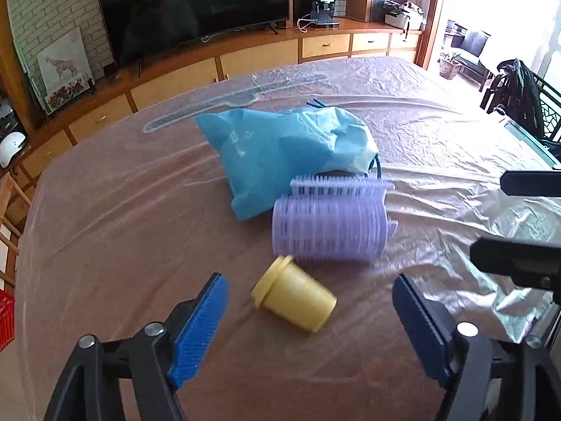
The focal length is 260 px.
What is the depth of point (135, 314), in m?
0.144
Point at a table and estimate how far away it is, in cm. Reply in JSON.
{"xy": [123, 242], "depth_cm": 17.7}
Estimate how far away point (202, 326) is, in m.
0.083
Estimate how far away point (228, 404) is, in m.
0.116
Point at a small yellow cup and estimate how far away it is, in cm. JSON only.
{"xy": [295, 301], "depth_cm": 13.3}
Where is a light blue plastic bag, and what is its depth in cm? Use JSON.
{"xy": [278, 150], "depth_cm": 17.2}
